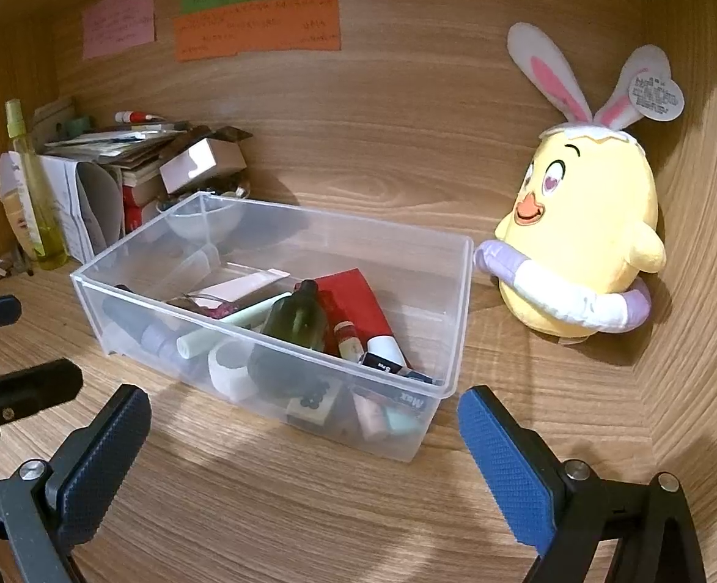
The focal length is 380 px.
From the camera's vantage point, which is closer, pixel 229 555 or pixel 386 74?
pixel 229 555

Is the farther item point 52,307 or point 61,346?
point 52,307

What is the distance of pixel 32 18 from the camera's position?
11.33 inches

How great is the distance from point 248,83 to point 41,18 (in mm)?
403

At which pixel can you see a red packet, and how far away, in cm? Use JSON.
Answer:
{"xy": [354, 302], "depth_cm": 29.1}

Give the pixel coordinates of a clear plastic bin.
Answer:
(453, 362)

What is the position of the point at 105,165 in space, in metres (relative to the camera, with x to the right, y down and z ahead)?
(-0.264, -0.136, 0.319)

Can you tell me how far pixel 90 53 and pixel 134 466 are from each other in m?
0.545

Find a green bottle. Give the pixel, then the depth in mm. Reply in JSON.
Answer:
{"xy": [299, 317], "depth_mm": 253}

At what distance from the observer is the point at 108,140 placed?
32.8 cm

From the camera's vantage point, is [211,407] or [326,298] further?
[326,298]

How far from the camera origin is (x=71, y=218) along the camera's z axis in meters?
0.326

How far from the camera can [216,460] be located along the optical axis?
0.652ft

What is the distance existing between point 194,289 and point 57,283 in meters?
0.185

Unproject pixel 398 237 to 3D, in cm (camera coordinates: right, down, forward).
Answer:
(3.3, -4.3, 30.2)

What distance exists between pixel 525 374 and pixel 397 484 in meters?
0.139

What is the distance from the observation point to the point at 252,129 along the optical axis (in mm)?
398

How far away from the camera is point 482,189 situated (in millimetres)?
379

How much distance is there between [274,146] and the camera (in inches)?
15.94

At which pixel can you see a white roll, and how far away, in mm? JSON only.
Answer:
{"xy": [229, 369], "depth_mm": 208}

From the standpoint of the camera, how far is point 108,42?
34.9 centimetres
